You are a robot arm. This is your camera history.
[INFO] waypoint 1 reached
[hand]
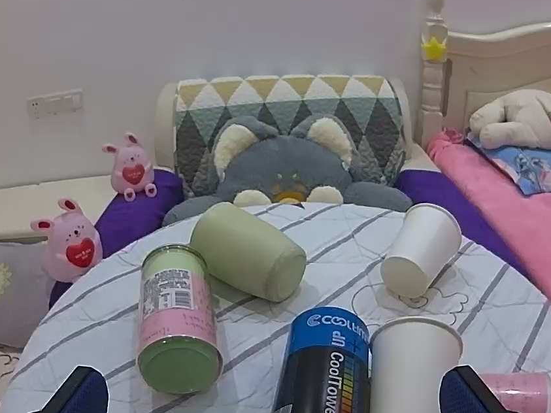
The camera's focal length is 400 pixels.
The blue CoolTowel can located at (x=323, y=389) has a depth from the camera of 9.4 inches.
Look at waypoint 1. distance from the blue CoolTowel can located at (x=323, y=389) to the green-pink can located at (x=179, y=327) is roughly 4.4 inches
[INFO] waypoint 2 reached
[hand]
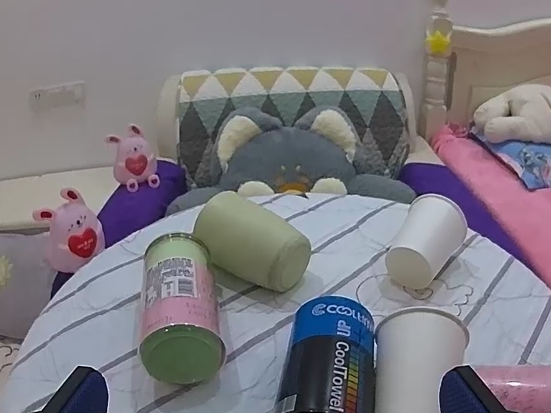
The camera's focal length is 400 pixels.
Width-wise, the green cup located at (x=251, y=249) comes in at 2.9 inches.
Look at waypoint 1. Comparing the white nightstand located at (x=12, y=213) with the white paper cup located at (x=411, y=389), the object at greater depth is the white nightstand.
